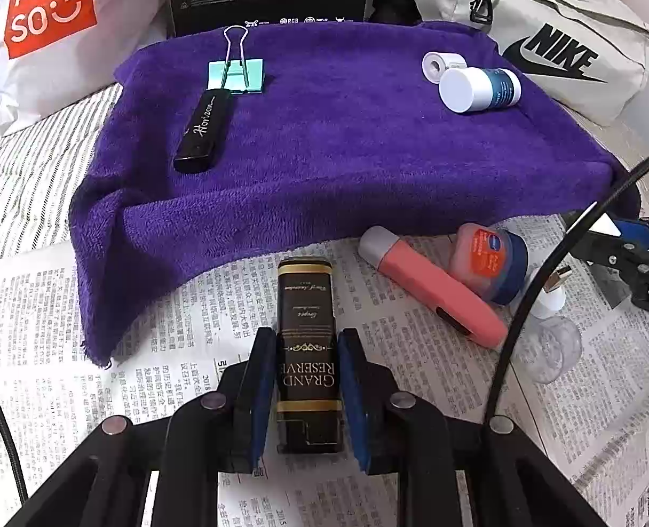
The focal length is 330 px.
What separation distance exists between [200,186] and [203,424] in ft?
0.415

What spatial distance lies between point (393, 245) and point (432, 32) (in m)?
0.258

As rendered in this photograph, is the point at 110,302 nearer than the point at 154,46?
Yes

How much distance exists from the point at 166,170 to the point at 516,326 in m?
0.199

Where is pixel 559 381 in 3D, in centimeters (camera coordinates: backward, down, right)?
(-12.1, 5.8, 11.5)

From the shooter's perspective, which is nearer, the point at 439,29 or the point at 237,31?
the point at 237,31

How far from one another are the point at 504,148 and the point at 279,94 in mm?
169

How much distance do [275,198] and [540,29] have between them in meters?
0.348

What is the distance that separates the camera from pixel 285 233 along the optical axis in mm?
135

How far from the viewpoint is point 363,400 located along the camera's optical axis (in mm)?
81

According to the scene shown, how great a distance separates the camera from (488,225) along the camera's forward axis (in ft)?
0.542

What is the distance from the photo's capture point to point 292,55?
239 mm

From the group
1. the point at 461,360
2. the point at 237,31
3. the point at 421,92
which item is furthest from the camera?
the point at 421,92

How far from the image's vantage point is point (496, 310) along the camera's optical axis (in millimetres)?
140

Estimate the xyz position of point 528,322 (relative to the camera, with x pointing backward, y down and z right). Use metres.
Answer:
(-0.138, 0.030, 0.101)

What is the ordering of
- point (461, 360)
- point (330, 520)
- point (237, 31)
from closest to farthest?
point (330, 520)
point (461, 360)
point (237, 31)

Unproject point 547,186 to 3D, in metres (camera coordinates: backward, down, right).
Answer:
(-0.152, -0.042, 0.128)

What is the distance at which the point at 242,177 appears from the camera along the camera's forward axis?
165 mm

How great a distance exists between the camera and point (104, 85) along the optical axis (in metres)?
0.226

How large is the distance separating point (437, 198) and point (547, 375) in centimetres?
10.1

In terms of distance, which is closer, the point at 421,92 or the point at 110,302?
the point at 110,302

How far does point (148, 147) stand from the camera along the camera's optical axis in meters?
0.157

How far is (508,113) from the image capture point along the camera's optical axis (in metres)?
0.234
